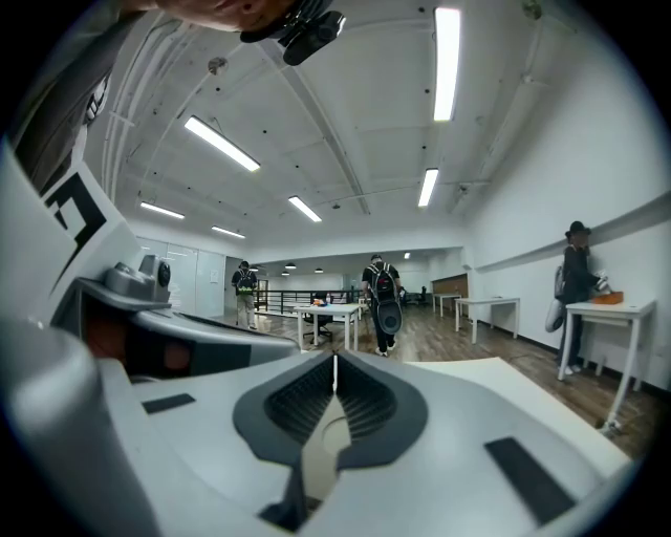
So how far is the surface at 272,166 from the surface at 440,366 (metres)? 3.83m.
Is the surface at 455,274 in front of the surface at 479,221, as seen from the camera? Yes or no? No.
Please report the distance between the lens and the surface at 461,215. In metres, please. 3.59m.
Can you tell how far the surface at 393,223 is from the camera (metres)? 4.29m.
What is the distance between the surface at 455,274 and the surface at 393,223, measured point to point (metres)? 2.53m.
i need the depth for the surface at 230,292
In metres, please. 5.28m.
